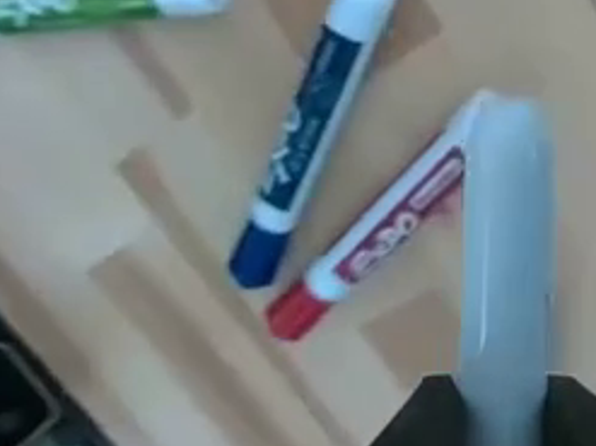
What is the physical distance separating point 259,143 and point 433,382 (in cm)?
19.0

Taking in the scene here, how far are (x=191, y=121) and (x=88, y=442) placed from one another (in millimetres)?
171

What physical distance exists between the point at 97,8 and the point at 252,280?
4.06 inches

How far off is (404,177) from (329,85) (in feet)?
0.122

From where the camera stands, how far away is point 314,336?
30.6 cm

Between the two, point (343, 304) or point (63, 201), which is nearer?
point (343, 304)

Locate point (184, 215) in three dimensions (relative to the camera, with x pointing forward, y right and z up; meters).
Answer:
(0.306, -0.041, 0.002)

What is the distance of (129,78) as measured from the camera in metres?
0.292

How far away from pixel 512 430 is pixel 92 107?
24.0cm

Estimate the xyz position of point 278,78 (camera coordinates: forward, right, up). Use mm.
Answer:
(270, -5, 48)

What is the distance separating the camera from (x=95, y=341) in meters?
0.347

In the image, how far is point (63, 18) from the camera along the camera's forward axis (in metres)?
0.274

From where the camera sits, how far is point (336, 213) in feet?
0.922

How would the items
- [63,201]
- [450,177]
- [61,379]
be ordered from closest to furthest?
[450,177]
[63,201]
[61,379]

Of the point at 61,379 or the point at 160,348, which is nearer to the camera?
the point at 160,348

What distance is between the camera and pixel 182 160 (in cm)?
29.7

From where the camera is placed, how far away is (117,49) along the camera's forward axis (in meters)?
0.289

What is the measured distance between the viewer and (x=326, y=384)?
0.313 meters

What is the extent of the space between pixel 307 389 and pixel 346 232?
0.080m

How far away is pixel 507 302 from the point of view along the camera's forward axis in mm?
91

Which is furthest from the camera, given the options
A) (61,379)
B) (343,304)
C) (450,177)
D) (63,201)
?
(61,379)

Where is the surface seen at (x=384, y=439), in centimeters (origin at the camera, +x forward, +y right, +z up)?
(8.2, 0.9, -2.3)

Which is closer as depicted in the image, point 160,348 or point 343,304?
point 343,304
